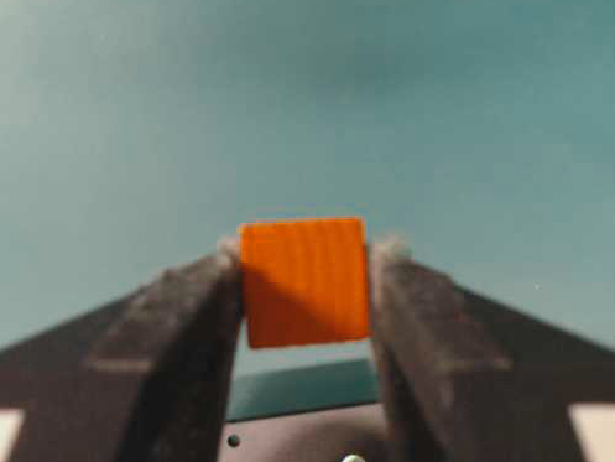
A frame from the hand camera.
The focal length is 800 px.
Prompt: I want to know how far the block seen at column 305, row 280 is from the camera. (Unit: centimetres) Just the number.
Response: 14.9

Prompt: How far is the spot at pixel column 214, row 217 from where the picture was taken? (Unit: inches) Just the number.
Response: 13.0

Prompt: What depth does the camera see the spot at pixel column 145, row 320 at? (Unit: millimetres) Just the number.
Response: 102

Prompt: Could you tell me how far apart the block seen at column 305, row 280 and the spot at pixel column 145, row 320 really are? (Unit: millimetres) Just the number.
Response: 51

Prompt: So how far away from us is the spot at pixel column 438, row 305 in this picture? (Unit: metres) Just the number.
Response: 0.110

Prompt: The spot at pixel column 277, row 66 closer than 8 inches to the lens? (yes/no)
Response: No

